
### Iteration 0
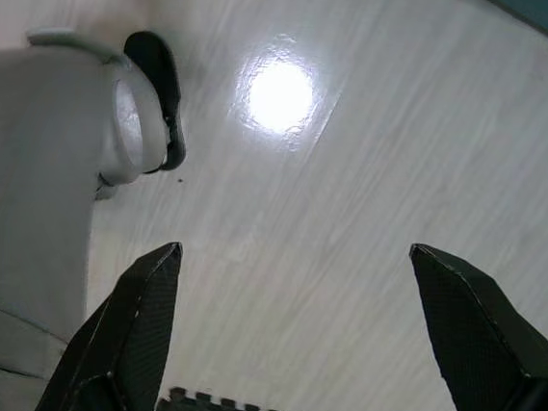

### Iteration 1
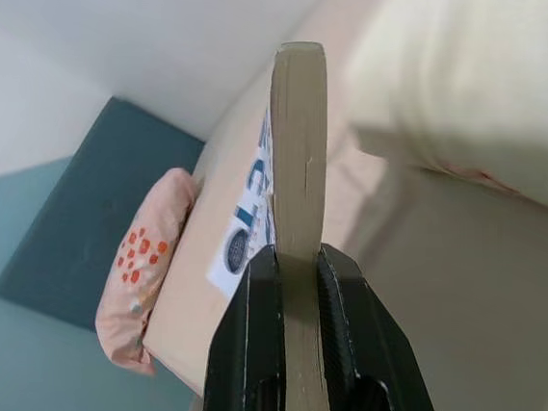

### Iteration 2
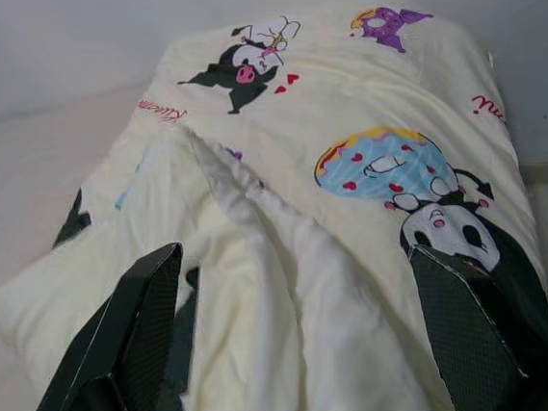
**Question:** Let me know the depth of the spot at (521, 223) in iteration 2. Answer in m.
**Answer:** 0.368 meters

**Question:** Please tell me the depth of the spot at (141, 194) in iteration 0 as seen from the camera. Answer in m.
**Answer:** 0.593 meters

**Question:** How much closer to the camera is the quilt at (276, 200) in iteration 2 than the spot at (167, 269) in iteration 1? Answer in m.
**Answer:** 0.784 meters

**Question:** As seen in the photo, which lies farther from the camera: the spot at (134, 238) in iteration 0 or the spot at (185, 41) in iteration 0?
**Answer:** the spot at (134, 238) in iteration 0

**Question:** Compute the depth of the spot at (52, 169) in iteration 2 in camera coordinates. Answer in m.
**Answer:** 0.794 meters

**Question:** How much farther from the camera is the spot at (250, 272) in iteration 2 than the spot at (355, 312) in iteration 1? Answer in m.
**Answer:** 0.183 meters

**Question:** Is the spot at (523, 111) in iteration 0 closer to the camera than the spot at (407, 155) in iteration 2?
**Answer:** no

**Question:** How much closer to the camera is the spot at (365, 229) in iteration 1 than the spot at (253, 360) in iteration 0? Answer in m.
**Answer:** 0.452 meters

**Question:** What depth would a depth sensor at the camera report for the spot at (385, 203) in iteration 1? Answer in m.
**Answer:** 0.274 meters

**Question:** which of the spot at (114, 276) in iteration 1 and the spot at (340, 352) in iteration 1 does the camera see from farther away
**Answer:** the spot at (114, 276) in iteration 1

